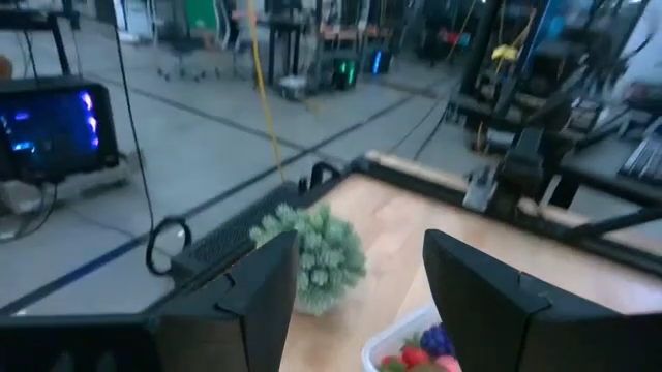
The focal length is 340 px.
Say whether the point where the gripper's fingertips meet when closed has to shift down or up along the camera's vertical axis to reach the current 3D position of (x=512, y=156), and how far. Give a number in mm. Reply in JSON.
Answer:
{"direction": "up", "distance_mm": 88}

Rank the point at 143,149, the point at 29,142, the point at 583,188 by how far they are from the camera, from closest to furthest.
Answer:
the point at 583,188, the point at 29,142, the point at 143,149

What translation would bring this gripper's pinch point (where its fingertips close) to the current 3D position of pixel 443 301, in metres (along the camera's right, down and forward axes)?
(0.020, 0.012, -0.018)

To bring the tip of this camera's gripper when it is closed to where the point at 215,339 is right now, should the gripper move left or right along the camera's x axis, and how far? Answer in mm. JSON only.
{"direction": "left", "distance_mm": 27}

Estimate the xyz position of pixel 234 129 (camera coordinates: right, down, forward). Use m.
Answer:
(-1.007, -0.603, 3.392)

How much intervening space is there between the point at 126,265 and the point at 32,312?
372 mm

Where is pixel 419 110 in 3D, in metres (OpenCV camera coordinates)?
(1.253, -1.156, 4.886)

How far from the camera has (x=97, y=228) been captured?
5.967 feet

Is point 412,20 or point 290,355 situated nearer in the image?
point 290,355

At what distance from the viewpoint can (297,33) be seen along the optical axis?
185.44 inches

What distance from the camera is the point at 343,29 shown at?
16.203 feet

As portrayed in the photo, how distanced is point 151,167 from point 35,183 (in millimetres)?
741

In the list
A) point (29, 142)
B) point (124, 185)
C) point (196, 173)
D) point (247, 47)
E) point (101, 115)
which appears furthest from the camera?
point (247, 47)

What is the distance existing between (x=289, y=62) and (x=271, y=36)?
1.392ft

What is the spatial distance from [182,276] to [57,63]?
98.77 inches

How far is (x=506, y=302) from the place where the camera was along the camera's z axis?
64 mm

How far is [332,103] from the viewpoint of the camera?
4.566 meters

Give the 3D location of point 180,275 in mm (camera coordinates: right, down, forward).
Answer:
(-426, 240, 926)

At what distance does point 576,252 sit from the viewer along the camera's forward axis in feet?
2.283

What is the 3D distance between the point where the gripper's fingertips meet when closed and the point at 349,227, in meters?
0.345

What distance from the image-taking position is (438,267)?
0.094 meters

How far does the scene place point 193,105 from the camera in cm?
379.9

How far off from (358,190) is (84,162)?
2015mm

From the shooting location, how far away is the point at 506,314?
0.065m

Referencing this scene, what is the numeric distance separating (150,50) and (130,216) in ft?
12.249

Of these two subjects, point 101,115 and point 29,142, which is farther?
point 101,115

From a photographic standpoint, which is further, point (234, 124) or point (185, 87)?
point (185, 87)
